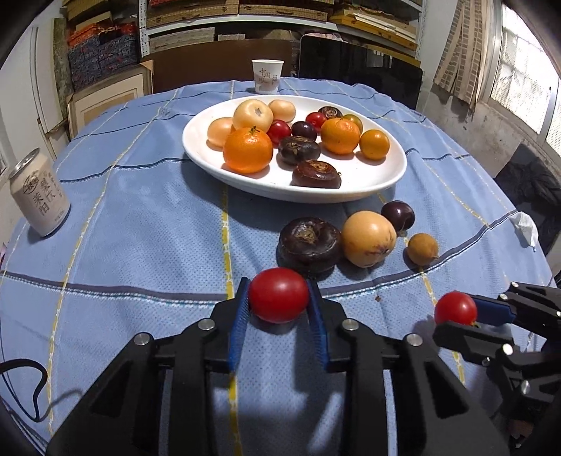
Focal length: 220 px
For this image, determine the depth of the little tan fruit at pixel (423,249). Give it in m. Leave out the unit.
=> 0.142
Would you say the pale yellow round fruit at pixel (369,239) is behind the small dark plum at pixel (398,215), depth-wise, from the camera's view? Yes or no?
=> No.
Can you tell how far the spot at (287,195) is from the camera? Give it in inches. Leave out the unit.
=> 6.0
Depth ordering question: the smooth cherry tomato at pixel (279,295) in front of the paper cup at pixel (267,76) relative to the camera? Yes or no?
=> Yes.
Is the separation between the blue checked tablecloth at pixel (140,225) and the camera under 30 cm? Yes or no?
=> Yes.
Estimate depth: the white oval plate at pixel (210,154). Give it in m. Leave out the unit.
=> 0.214
